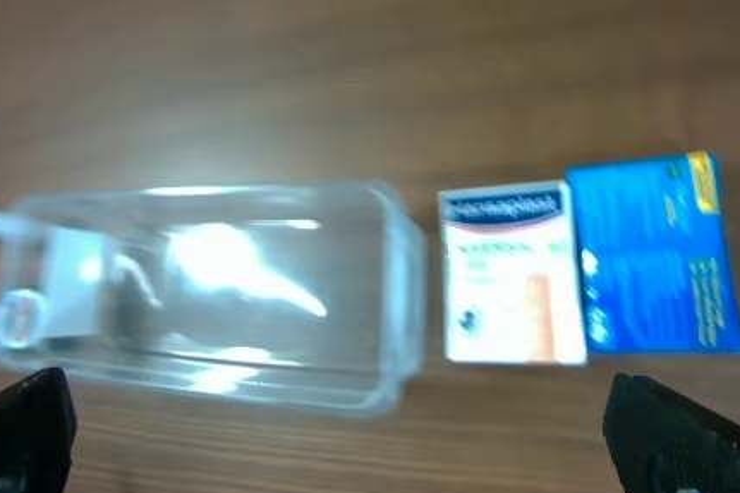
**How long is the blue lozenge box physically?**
About 111 mm.

